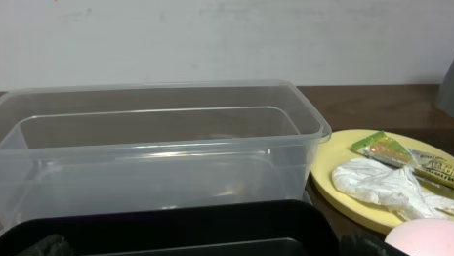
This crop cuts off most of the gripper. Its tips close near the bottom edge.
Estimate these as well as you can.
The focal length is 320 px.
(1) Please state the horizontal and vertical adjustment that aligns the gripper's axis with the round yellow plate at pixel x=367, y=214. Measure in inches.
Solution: Right 6.7in, then down 5.6in
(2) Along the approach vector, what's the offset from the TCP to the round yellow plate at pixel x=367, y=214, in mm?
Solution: 187mm
